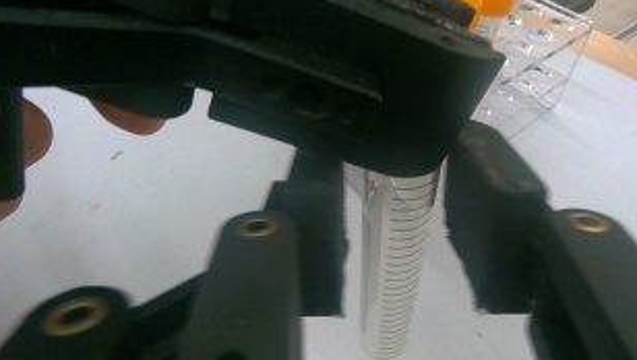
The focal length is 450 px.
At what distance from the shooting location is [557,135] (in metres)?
0.31

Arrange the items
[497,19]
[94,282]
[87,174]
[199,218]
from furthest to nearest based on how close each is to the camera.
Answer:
[87,174] → [199,218] → [94,282] → [497,19]

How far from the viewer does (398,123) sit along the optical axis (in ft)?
0.33

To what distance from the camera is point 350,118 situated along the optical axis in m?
0.10

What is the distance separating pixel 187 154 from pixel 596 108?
0.993 ft

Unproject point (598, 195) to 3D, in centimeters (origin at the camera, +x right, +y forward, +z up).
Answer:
(17.8, 26.8, -1.0)

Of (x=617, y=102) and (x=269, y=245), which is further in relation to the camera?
(x=617, y=102)

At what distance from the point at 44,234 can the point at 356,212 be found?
16.5 cm

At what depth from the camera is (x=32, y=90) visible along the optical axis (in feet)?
1.11

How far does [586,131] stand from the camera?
0.31 metres

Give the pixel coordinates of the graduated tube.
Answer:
(398, 263)

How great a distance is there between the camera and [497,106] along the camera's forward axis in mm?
310

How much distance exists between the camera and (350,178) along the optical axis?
0.916 feet

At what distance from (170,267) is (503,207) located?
0.20 m

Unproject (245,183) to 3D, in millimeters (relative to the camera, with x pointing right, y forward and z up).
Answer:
(-43, 276, -2)

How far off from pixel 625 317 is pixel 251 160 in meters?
0.26

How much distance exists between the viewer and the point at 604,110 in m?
0.33

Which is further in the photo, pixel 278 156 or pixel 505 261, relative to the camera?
pixel 278 156
